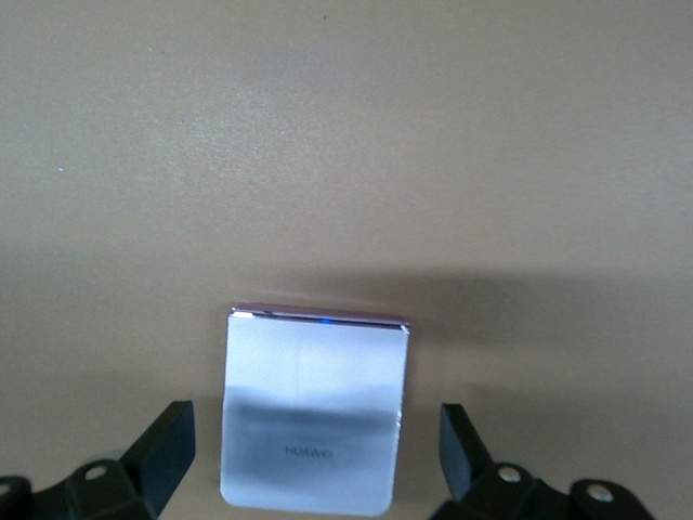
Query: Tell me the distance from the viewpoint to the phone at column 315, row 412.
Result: 0.175 m
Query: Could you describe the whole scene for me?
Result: A glossy, pale blue-silver device with HUAWEI lettering rests on a smooth, greyish-beige surface that is otherwise almost bare. Two black gripper fingers with metal fasteners reach in from the bottom corners, one on each side of it. Soft shadows fall across the surface, and a dark band shows across the lower part of the device's shiny face.
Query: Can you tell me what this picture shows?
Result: A shiny, silvery-blue rectangular device marked HUAWEI lies on a plain beige surface between two black gripper fingers.
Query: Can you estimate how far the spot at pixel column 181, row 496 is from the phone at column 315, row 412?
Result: 0.087 m
